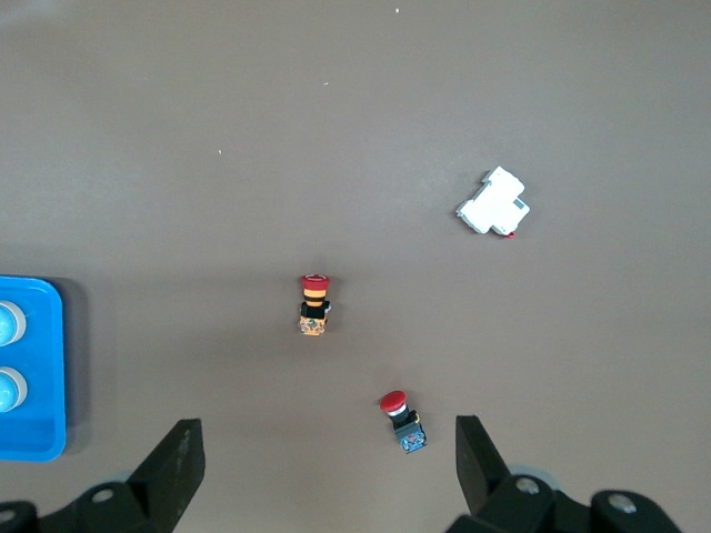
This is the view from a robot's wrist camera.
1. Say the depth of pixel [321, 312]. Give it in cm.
Relative to the camera, pixel [321, 312] sits at a depth of 57 cm.
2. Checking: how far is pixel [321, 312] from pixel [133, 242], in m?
Taking depth into account, pixel [321, 312] and pixel [133, 242] are 0.28 m apart.
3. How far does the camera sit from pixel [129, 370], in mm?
Pixel [129, 370] has a depth from the camera of 615 mm.
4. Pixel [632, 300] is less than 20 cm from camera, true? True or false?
false
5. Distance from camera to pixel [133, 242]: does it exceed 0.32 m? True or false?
true
